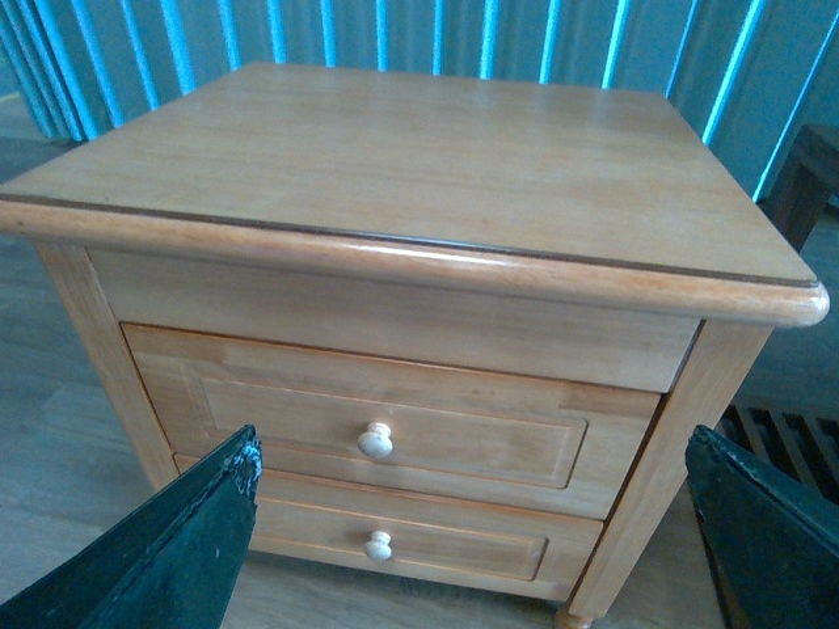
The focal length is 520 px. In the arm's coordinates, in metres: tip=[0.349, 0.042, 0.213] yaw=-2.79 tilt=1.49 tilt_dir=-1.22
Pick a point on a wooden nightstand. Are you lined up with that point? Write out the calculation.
Wooden nightstand: pixel (473, 298)
Where the gripper would land if it went straight down: (447, 587)
Gap right in the picture ≈ 0.023 m
Gap up in the picture ≈ 0.184 m
Picture right, in the arm's axes = (cos(yaw), sin(yaw)) = (cos(-2.79), sin(-2.79)) = (-0.939, -0.344)
Picture up, in the arm's axes = (-sin(yaw), cos(yaw)) = (0.344, -0.939)
Move = gap right × picture right + gap up × picture up = 0.023 × (-0.939, -0.344) + 0.184 × (0.344, -0.939) = (0.042, -0.181) m
Target = tip + move = (0.349, 0.042) + (0.042, -0.181) = (0.391, -0.139) m
Length of the move = √(0.042² + (-0.181)²) = 0.186 m
Lined up (within 0.02 m)? 0.186 ≥ 0.02, so no
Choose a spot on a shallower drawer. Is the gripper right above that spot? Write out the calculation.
Shallower drawer: pixel (500, 549)
Where the gripper would land if it went straight down: (447, 587)
Gap right in the picture ≈ 0.070 m
Gap up in the picture ≈ 0.203 m
Picture right, in the arm's axes = (cos(yaw), sin(yaw)) = (cos(-2.79), sin(-2.79)) = (-0.939, -0.344)
Picture up, in the arm's axes = (-sin(yaw), cos(yaw)) = (0.344, -0.939)
Move = gap right × picture right + gap up × picture up = 0.070 × (-0.939, -0.344) + 0.203 × (0.344, -0.939) = (0.004, -0.215) m
Target = tip + move = (0.349, 0.042) + (0.004, -0.215) = (0.353, -0.173) m
Length of the move = √(0.004² + (-0.215)²) = 0.215 m
Lined up (within 0.02 m)? 0.215 ≥ 0.02, so no
